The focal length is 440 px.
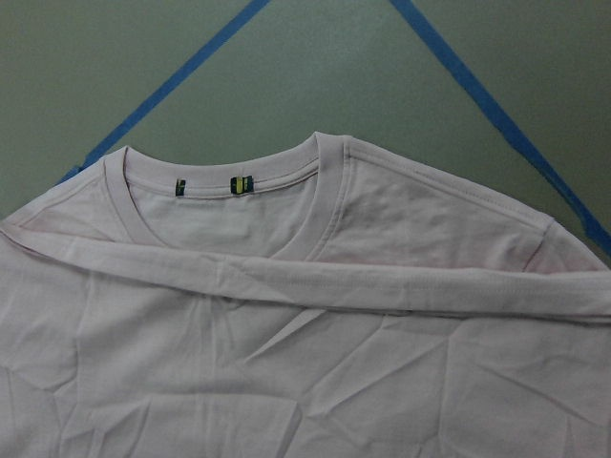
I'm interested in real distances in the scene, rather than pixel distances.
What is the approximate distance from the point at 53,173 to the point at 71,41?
11.0 centimetres

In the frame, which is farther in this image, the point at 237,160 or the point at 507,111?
the point at 237,160

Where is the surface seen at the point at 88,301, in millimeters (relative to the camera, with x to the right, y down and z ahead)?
(-172, 59, 347)

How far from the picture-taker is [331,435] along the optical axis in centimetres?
28.8

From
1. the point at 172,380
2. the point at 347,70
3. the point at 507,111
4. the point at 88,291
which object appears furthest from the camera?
the point at 88,291

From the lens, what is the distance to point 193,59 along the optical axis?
334 mm

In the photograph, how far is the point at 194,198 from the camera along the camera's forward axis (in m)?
0.33

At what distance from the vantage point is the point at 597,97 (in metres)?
0.26

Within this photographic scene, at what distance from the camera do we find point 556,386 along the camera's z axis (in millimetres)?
253

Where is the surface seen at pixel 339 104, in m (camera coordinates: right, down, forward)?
(0.022, -0.084, 0.299)

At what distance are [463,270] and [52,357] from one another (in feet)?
1.05

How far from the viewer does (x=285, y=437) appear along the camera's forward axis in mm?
296

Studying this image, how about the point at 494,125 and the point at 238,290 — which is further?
the point at 238,290

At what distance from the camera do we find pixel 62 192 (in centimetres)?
36.1

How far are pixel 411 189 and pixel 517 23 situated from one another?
0.12m

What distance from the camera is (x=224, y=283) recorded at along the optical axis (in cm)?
31.3

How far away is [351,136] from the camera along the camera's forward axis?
11.62 inches

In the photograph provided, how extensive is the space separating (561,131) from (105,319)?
1.121 ft

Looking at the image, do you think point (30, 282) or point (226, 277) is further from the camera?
point (30, 282)

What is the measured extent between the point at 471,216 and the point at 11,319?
37.2cm

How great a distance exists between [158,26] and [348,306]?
0.853ft

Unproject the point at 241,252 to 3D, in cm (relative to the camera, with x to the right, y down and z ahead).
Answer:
(-4.7, 1.8, 31.4)

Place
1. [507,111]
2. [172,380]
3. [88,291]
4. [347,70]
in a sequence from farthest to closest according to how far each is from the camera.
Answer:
1. [88,291]
2. [172,380]
3. [347,70]
4. [507,111]
